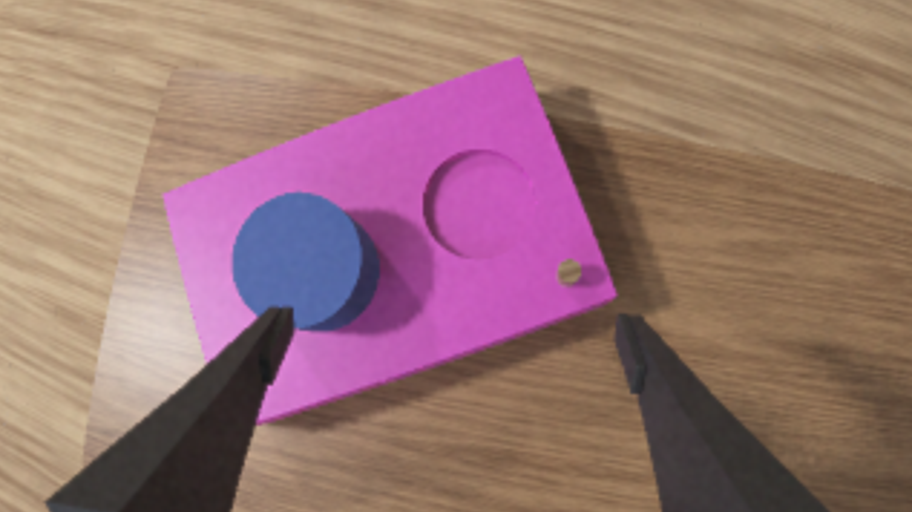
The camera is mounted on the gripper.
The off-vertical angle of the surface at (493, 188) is 90 deg.
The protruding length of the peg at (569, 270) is 13 millimetres.
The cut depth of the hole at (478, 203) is 6 millimetres.
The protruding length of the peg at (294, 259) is 30 millimetres.
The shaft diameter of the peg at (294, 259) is 45 millimetres.
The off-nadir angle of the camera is 10 deg.
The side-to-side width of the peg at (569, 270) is 8 millimetres.
